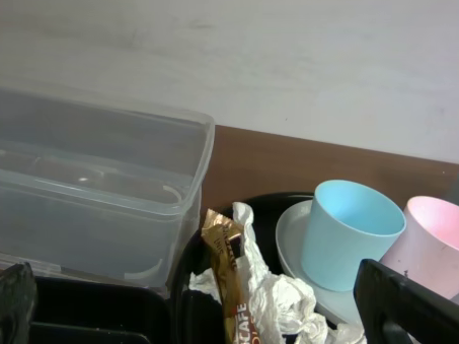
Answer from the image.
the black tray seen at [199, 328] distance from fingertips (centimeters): 19.2
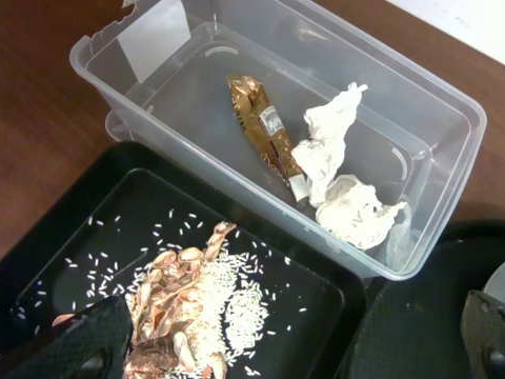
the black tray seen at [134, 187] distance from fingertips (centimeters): 29.1
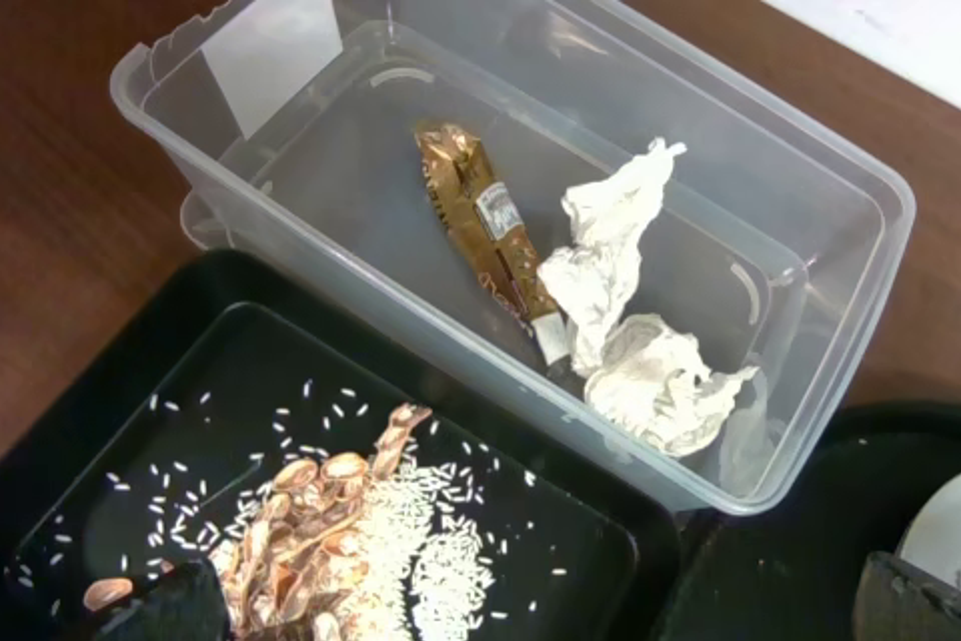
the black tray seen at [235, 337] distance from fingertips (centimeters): 29.0
